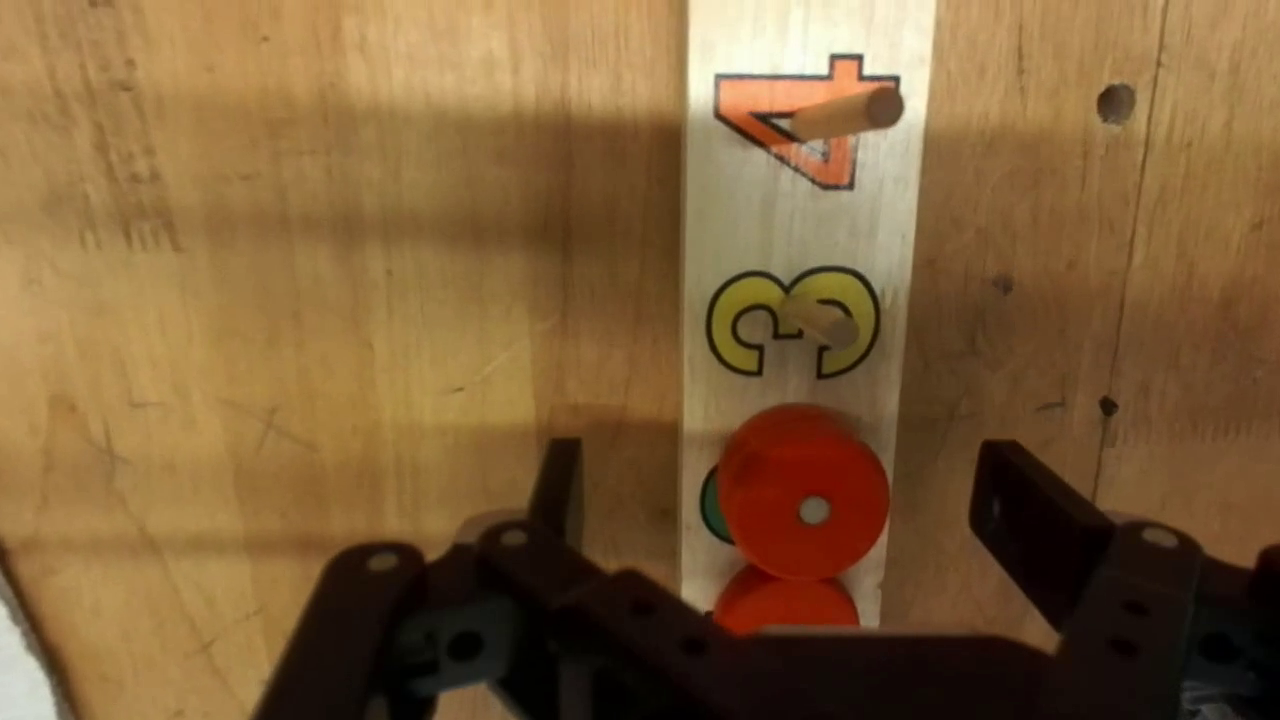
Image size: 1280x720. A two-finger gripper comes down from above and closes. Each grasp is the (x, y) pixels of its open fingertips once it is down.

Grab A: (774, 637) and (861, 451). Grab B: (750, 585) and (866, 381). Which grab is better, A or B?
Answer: B

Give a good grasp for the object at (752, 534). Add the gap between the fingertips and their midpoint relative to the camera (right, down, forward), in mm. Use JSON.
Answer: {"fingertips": [[688, 544], [896, 410]], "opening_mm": 59, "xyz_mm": [36, 28, 176]}

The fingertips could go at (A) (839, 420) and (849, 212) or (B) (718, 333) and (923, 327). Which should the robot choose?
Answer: B

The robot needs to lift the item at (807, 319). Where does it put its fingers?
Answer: [[705, 332], [938, 309]]

